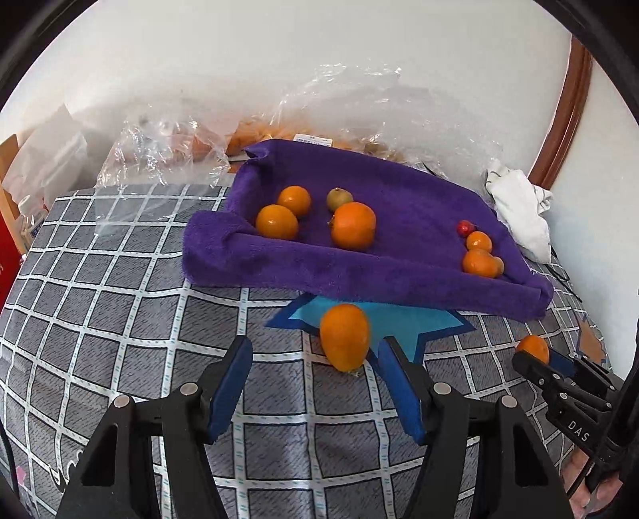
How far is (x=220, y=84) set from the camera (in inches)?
11.93

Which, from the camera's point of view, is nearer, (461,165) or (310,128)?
(310,128)

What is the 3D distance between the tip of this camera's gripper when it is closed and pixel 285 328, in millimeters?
32

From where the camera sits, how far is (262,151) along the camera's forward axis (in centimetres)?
22.9

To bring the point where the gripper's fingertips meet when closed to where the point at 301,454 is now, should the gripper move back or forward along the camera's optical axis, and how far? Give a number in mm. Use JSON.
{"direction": "back", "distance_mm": 26}

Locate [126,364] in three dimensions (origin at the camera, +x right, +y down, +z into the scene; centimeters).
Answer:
(-12.1, 5.6, 11.5)

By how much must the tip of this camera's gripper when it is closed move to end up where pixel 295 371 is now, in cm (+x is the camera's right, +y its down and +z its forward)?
(-1.2, 2.1, 0.8)

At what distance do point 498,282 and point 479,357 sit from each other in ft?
0.231

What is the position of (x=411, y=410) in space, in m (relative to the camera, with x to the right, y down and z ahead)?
(0.032, 0.045, 0.069)

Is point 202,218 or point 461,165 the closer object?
point 202,218

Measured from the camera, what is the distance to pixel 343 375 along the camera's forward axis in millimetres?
143

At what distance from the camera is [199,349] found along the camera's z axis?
131mm

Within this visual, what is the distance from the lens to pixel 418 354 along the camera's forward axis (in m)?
0.163

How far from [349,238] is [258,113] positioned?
29.0 cm

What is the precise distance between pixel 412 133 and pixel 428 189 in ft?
0.408

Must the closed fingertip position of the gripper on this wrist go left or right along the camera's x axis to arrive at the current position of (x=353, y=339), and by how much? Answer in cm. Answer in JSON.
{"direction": "right", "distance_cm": 2.2}

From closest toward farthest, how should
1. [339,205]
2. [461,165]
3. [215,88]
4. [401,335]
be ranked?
1. [401,335]
2. [339,205]
3. [215,88]
4. [461,165]

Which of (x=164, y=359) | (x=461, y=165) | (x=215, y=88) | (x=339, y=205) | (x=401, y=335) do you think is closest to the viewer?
(x=164, y=359)

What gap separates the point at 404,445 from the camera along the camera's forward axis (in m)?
0.114

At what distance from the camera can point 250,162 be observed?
214 mm

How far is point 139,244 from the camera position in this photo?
0.581 feet

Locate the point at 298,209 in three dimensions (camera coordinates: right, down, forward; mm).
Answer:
(-15, -60, 213)

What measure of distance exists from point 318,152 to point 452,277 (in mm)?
225

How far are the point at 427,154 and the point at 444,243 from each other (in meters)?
0.186

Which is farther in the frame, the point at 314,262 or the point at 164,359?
the point at 314,262

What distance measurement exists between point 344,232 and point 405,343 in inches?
3.80
